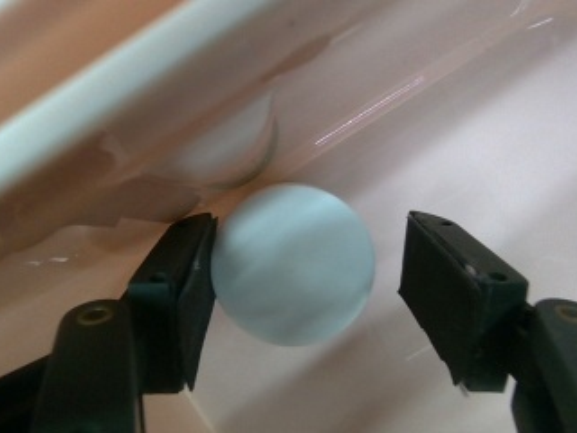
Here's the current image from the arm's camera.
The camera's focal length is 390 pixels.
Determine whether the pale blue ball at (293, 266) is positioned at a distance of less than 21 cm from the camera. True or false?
True
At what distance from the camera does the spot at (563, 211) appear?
~15.4 cm
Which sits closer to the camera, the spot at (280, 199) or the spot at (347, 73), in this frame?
The spot at (280, 199)
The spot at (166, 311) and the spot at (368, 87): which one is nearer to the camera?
The spot at (166, 311)
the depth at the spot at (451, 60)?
~14.7 cm
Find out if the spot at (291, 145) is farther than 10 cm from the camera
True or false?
True
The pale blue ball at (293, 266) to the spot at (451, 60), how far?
~10.7 cm
